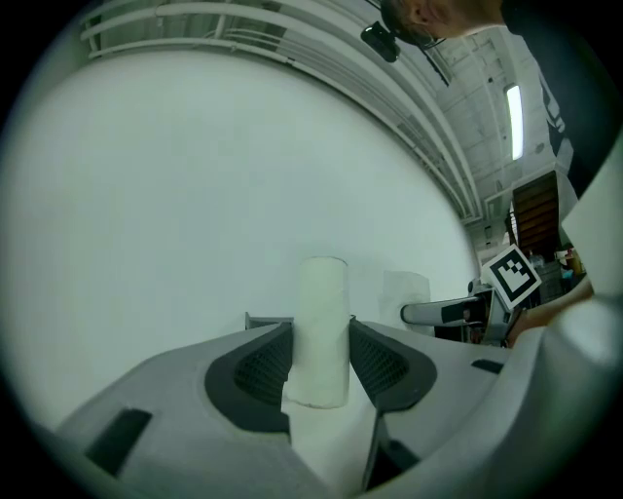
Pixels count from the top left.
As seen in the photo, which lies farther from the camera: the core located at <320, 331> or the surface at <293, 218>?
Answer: the surface at <293, 218>
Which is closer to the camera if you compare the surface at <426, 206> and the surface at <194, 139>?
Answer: the surface at <194, 139>
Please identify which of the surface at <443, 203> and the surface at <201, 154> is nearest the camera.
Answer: the surface at <201, 154>
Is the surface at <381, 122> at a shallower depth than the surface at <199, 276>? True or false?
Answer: false
